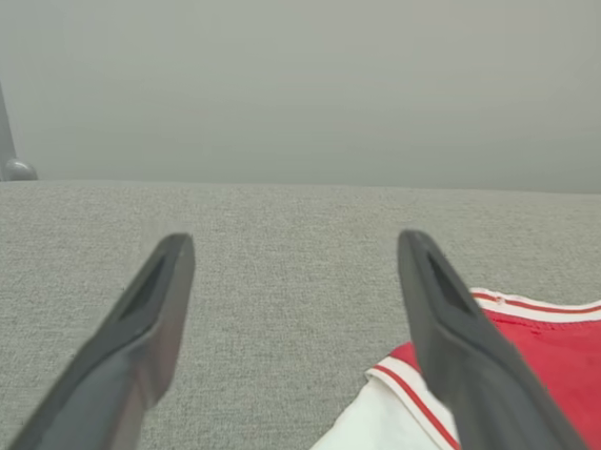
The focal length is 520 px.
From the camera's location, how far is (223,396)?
23.2 cm

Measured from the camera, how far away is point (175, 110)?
58.8 cm

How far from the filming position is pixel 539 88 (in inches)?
23.34

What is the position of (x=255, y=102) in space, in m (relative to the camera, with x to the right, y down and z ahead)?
(-0.052, -0.141, 0.586)

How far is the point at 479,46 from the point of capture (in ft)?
1.85

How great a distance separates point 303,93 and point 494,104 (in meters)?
0.22

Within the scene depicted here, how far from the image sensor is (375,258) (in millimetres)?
332

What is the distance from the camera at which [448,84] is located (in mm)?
586

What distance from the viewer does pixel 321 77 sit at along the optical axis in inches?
22.56

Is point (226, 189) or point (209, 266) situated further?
point (226, 189)

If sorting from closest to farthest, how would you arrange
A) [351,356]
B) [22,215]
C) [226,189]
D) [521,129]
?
[351,356], [22,215], [226,189], [521,129]

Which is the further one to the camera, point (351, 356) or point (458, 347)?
point (351, 356)

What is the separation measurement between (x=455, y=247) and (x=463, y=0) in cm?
31.5

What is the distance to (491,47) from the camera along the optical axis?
1.848 ft

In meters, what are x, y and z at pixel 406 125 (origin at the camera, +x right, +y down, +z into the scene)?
(0.125, -0.118, 0.612)

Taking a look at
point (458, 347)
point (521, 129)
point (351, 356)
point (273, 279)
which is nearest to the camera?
point (458, 347)

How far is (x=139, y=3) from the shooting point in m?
0.52

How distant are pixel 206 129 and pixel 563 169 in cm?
44.5

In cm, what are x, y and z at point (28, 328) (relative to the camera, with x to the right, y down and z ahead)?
(-13.8, 5.3, 25.4)

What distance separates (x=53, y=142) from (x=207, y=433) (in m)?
0.50

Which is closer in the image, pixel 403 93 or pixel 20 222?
pixel 20 222

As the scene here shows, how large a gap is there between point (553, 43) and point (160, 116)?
444 mm

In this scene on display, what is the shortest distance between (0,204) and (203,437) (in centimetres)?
24.4
